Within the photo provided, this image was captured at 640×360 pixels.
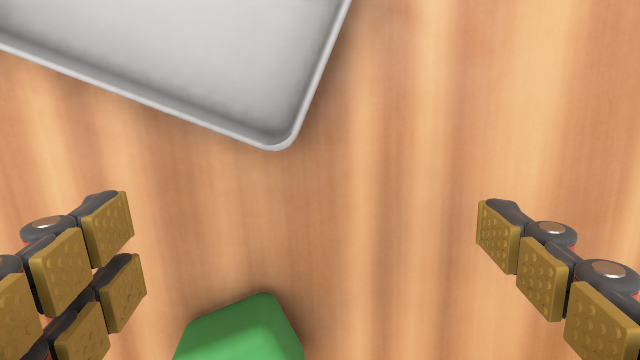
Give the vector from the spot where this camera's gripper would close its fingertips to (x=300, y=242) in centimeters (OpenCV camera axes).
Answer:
(-0.6, 1.3, 5.7)

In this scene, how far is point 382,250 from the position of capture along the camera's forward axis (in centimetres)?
22.8

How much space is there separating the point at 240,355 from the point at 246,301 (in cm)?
3.1

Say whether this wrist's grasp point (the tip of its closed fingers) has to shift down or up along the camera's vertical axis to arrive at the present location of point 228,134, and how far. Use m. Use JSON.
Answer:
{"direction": "up", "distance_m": 0.039}

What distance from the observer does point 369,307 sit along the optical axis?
23.9 centimetres

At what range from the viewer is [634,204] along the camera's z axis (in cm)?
22.4

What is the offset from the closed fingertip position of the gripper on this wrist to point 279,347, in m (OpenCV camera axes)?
(-0.015, 0.060, 0.036)

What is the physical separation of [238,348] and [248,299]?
0.031 m

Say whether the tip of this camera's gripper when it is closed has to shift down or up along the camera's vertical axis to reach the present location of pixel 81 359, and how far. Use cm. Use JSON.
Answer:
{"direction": "down", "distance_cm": 3.2}

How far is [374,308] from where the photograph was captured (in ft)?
0.785

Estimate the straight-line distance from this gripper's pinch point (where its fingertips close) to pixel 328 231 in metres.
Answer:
0.057

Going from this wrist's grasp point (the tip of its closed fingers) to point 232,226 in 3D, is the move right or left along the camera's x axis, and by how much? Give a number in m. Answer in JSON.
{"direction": "left", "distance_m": 0.040}

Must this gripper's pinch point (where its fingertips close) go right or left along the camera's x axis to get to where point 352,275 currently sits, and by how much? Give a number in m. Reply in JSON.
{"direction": "right", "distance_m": 0.022}

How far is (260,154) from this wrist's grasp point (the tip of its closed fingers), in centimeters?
5.8

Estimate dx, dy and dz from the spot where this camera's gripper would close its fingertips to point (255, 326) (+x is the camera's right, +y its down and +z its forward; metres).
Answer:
(-0.026, 0.049, 0.033)

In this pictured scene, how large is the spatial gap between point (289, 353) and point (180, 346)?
5.4 centimetres

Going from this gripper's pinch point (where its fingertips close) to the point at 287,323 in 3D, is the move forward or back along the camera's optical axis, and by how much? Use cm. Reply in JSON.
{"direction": "forward", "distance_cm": 6.1}

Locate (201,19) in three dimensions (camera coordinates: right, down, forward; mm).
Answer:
(-51, -70, 185)

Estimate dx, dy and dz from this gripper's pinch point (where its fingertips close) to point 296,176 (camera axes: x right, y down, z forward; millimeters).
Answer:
(-7, -22, 45)

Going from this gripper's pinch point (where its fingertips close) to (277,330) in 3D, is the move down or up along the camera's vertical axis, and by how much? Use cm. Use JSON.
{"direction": "down", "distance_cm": 5.3}
